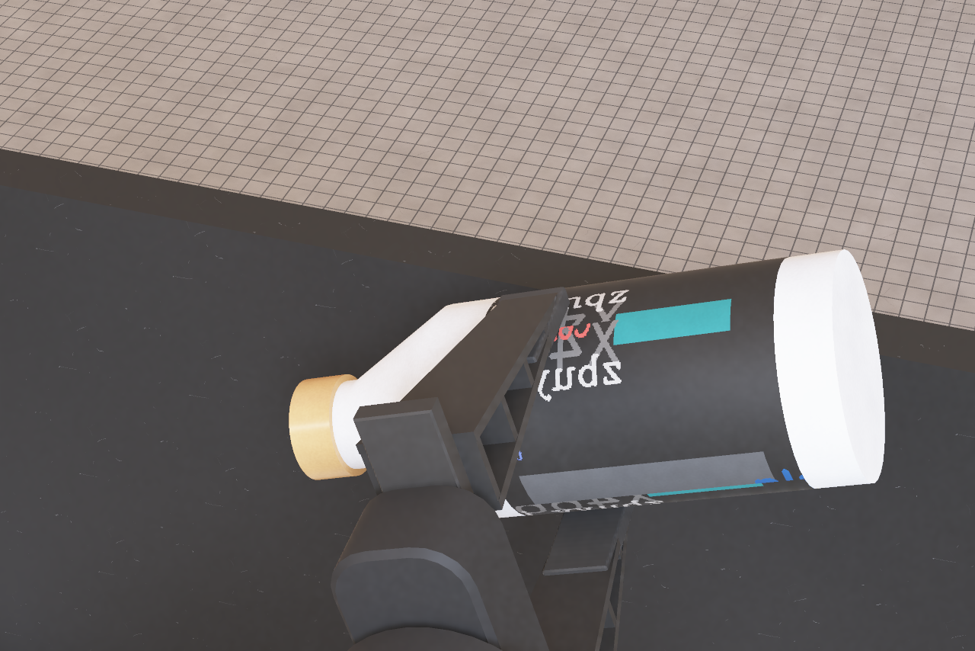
[request] Compute the depth of point (961, 392) in camera coordinates. Measure in cm. Digits only.
[reply] 55.3
[request] In this image, is the bottle near (661, 389) over 22 cm away from the camera?
[reply] yes
[request] Quick one: point (227, 467) nearer the lens than point (586, 484)?
[reply] no
[request] If you stretched a string from point (714, 459) straight to the bottle near (661, 389), how long would it be? Measure in cm. Digits only.
[reply] 2.3
[request] Depth check: which is nearer the camera, point (714, 459) or point (897, 134)?
[reply] point (714, 459)
[request] I'd like to know the distance between point (586, 484) and point (227, 467). Measure in cm. Digits only.
[reply] 21.1
